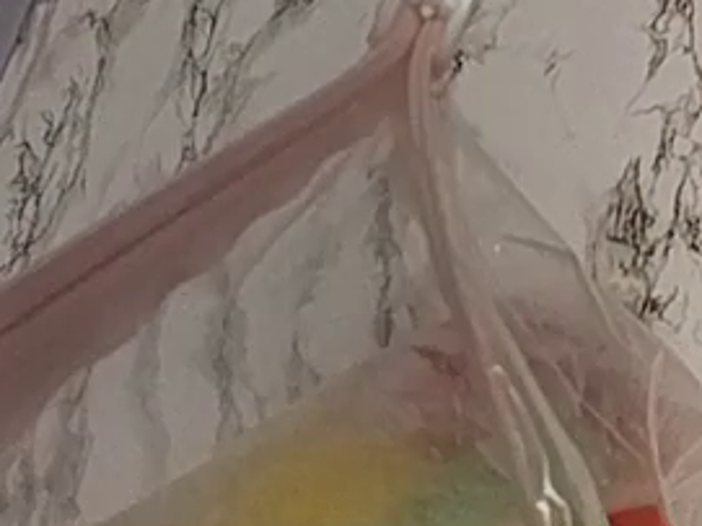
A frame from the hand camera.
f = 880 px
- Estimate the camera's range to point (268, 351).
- Around 42 cm.
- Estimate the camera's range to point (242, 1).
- Around 52 cm.
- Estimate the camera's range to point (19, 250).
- Around 56 cm.
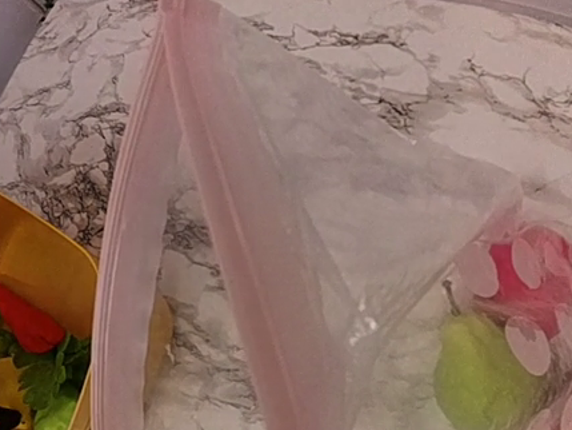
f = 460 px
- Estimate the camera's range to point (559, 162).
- Around 33 cm.
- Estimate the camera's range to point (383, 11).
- Around 43 cm.
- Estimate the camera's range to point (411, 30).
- Around 41 cm.
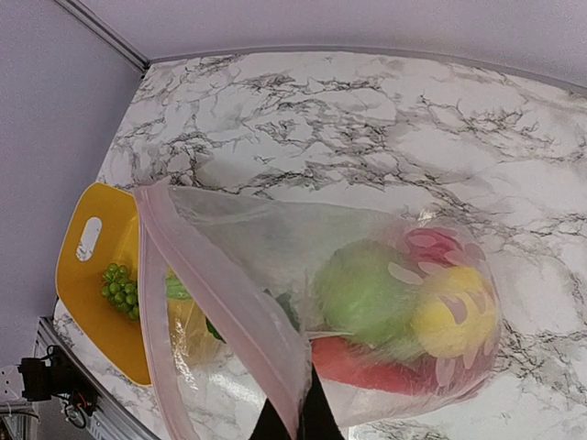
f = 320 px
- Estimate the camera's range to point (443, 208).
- Around 35 cm.
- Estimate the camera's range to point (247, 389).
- Around 36 cm.
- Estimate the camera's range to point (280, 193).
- Around 44 cm.
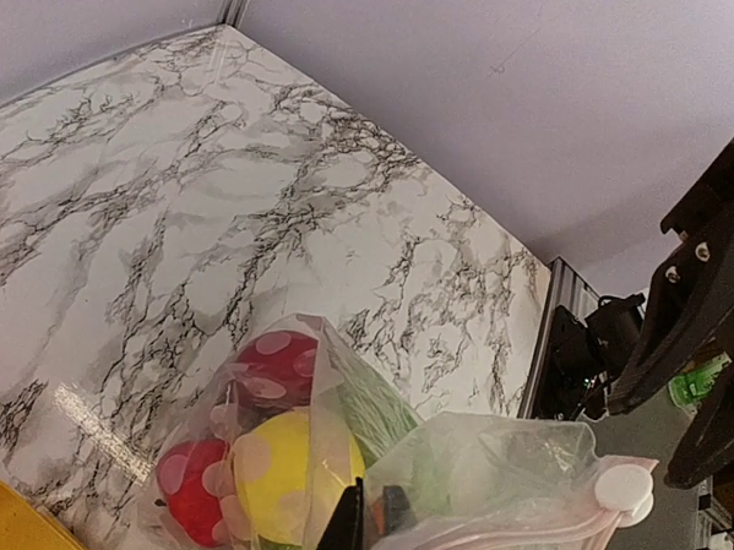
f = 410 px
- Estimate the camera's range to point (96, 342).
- Around 28 cm.
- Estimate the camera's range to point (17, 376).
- Around 23 cm.
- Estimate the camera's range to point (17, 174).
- Around 31 cm.
